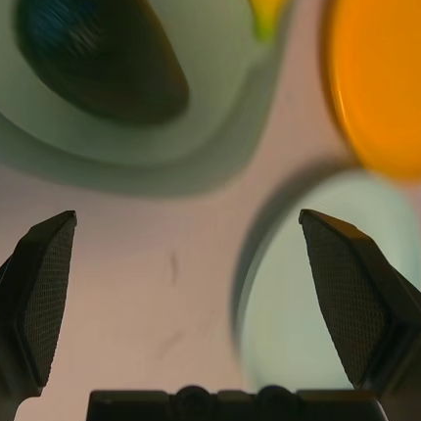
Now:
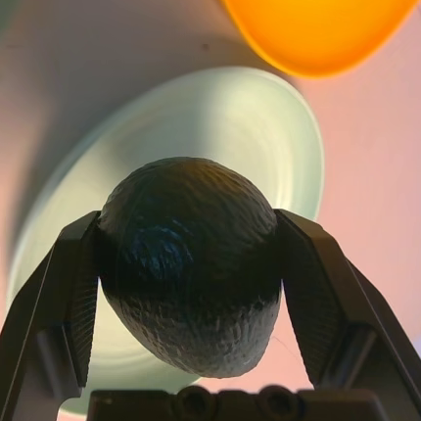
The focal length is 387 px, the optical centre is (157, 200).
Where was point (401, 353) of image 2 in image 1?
on the gripper
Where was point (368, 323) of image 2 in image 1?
on the gripper
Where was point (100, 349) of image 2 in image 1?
[268, 374]
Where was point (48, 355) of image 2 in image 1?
on the gripper
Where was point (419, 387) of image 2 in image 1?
on the gripper
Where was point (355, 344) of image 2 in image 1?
on the gripper
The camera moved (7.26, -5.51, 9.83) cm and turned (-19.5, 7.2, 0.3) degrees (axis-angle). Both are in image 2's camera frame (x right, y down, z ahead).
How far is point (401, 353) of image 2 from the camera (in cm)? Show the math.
Same point in image 1: it moves with the camera, so can't triangulate
Depth ≈ 7.1 cm
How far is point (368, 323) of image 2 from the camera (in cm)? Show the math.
Same point in image 1: it moves with the camera, so can't triangulate
Depth ≈ 7.6 cm
